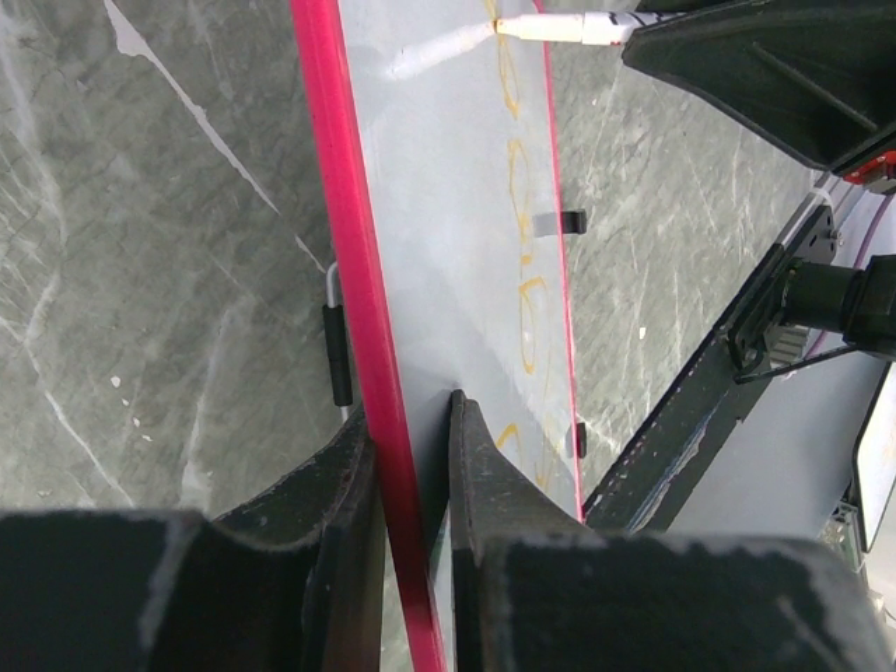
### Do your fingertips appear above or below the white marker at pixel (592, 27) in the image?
below

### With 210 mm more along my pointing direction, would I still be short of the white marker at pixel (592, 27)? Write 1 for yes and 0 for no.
0

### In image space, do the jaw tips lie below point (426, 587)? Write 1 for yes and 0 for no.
0

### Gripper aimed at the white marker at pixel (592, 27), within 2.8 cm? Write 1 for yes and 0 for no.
0

